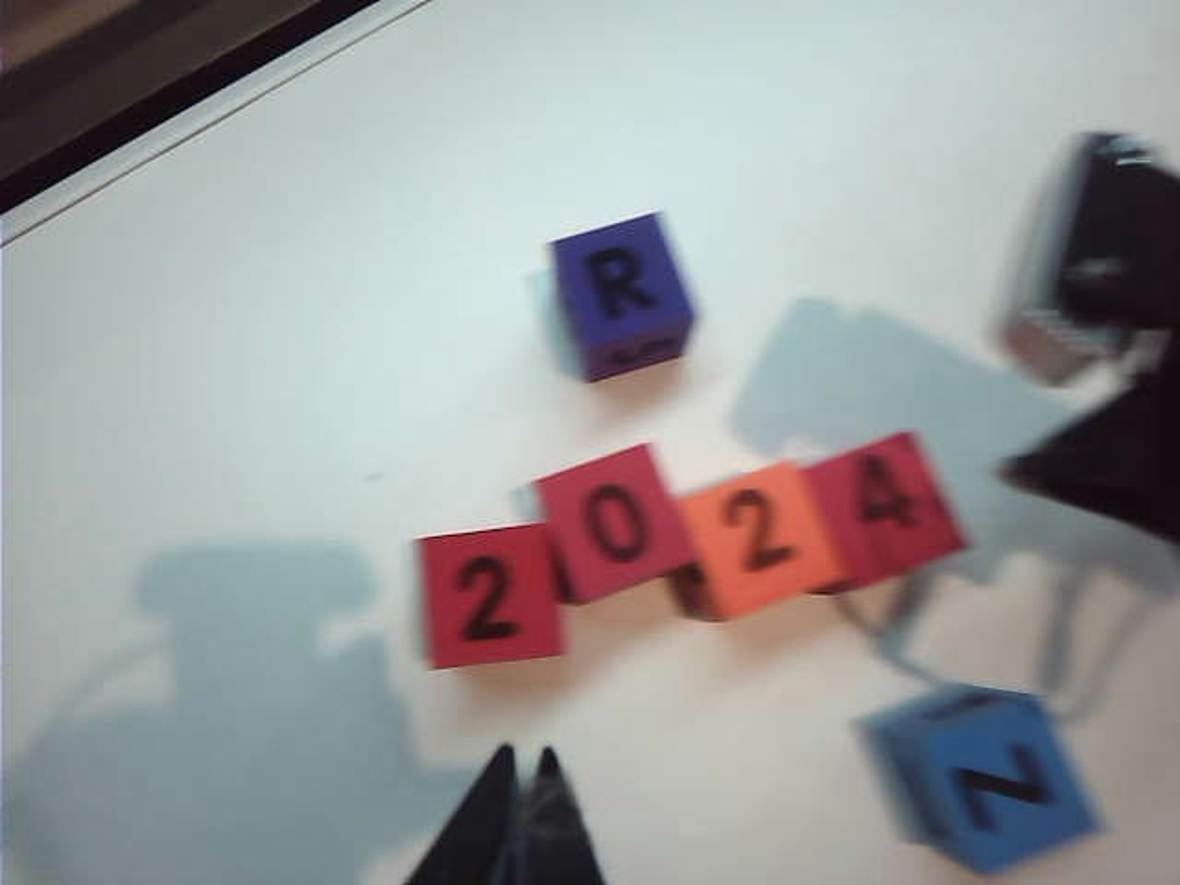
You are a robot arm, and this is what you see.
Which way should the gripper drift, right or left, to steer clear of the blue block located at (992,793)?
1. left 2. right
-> 1. left
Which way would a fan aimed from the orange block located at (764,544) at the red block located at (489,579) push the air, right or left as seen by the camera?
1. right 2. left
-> 2. left
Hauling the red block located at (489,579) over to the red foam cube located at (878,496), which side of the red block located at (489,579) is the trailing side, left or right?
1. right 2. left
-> 2. left
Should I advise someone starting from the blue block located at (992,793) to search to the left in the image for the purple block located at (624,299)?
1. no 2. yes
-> 2. yes
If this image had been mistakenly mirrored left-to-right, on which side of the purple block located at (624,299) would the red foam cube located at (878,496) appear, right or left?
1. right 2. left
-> 2. left
